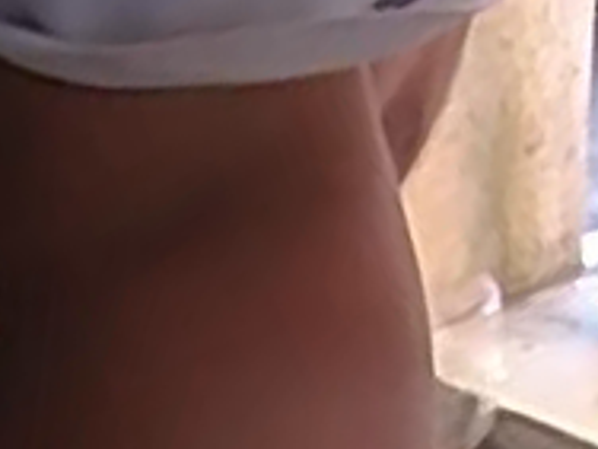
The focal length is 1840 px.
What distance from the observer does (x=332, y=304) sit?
0.373m

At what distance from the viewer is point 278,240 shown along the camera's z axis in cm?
37.2

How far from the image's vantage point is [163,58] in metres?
0.337

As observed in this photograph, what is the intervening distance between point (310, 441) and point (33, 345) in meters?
0.064

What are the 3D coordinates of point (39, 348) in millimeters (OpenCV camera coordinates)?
(-53, 25, 386)

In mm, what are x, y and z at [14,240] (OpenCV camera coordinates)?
(-59, 3, 389)

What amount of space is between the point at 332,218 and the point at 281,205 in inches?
0.44

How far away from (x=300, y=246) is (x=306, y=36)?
0.156 ft

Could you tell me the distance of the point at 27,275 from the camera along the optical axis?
1.272 feet

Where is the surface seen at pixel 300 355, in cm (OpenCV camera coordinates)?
(0.0, 2.6, 36.7)

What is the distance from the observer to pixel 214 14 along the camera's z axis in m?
0.338

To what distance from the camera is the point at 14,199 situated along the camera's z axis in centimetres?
38.8

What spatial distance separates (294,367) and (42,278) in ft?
0.187

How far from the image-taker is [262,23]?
1.124 feet

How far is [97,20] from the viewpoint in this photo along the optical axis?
1.092ft

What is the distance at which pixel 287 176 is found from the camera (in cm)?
37.3
